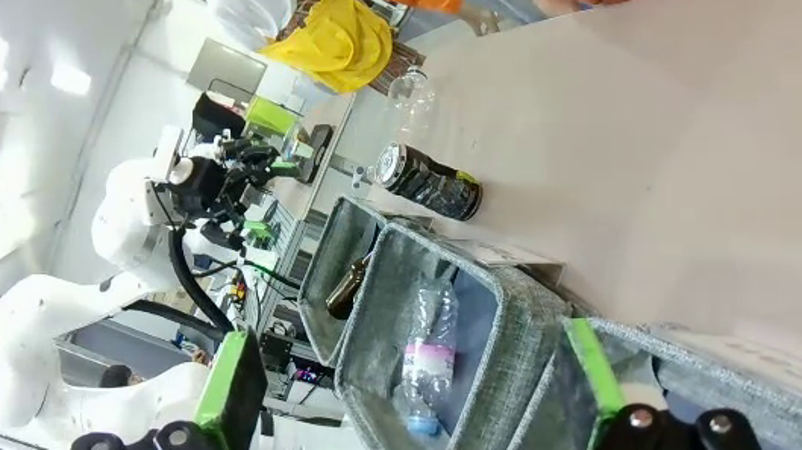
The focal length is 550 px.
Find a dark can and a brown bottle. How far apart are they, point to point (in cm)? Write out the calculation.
Dark can: pixel (408, 171), depth ~ 63.7 cm
Brown bottle: pixel (334, 305), depth ~ 89.3 cm
Offset across the image ~ 23.9 cm
Depth offset = 89.3 - 63.7 = 25.6 cm
Total distance = sqrt(offset across the image**2 + depth offset**2) = sqrt(23.9**2 + 25.6**2) = 35.0 cm
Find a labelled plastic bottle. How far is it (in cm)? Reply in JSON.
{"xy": [431, 346], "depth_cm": 57.4}
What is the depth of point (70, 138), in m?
4.08
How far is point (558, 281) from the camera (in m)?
0.49
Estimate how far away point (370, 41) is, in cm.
253.5
